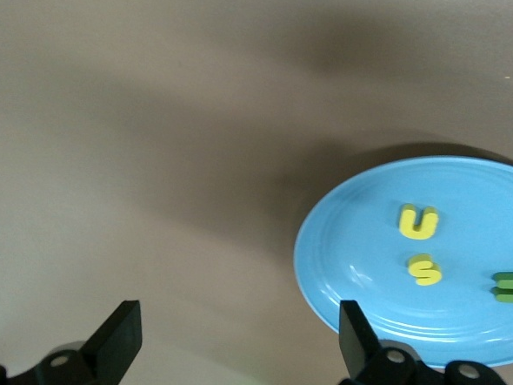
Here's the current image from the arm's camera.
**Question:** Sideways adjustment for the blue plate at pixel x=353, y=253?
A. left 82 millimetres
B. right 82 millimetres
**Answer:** B. right 82 millimetres

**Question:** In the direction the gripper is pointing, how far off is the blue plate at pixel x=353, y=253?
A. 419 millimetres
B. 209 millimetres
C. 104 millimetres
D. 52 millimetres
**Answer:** C. 104 millimetres

